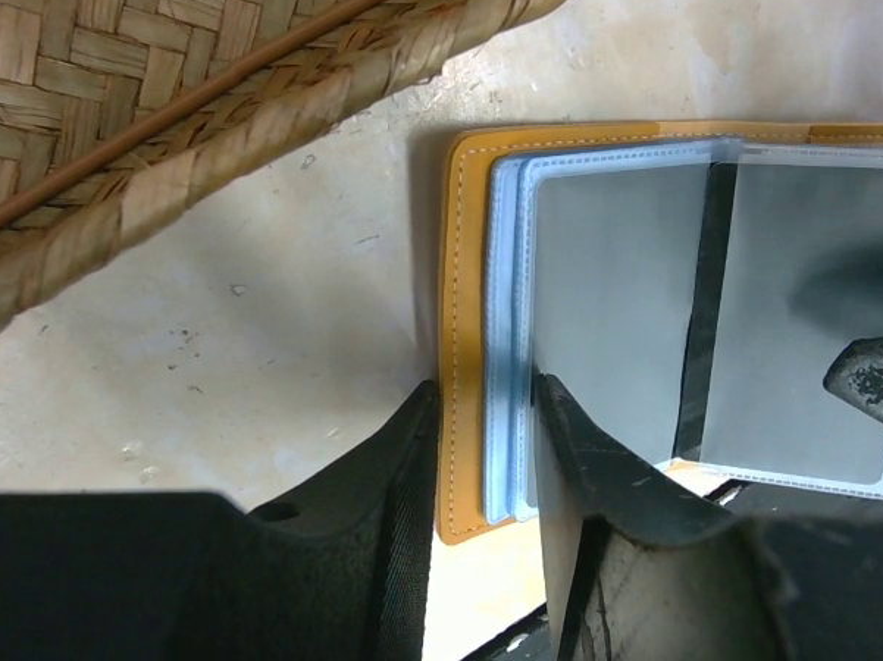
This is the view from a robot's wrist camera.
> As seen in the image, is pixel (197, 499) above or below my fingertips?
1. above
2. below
2
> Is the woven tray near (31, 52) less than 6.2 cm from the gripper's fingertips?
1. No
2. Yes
1
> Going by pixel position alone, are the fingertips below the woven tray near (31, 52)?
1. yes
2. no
1
